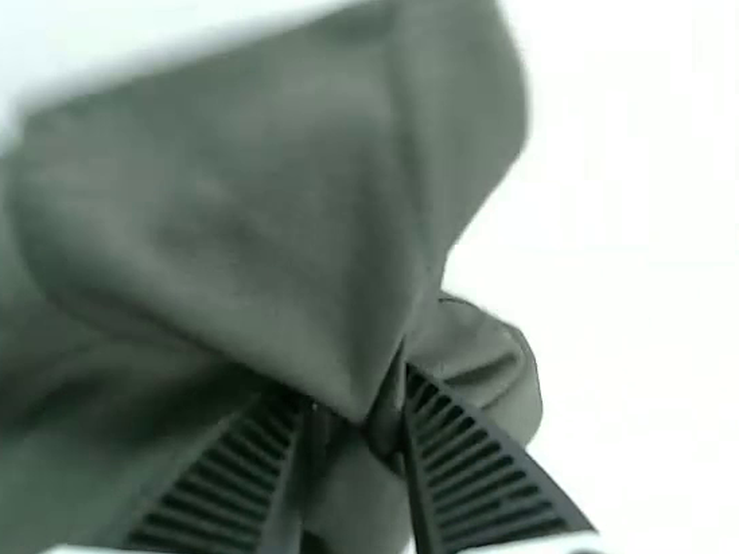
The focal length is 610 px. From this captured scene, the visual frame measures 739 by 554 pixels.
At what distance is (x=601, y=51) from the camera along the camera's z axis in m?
0.16

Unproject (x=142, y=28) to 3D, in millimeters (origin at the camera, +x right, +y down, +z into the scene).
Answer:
(-59, -65, 163)

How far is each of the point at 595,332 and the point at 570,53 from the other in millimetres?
84

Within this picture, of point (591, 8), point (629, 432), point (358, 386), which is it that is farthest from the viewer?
point (629, 432)

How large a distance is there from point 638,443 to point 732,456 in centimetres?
3.3

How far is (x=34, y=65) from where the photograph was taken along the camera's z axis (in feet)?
0.55

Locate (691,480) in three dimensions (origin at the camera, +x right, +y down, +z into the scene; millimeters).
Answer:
(113, 72, 210)

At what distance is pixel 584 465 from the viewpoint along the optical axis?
20.9 cm

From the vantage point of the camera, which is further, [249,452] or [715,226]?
[715,226]

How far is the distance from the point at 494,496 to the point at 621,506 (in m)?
0.15

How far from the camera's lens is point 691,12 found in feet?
0.52

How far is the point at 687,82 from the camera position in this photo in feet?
0.54

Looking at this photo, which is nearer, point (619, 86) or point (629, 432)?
point (619, 86)

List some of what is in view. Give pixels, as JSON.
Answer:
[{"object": "grey-green shirt", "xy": [257, 234]}]

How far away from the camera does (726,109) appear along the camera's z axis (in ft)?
0.55

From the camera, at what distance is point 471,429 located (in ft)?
0.33

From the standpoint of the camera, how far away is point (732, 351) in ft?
0.63

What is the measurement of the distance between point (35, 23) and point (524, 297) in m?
0.15
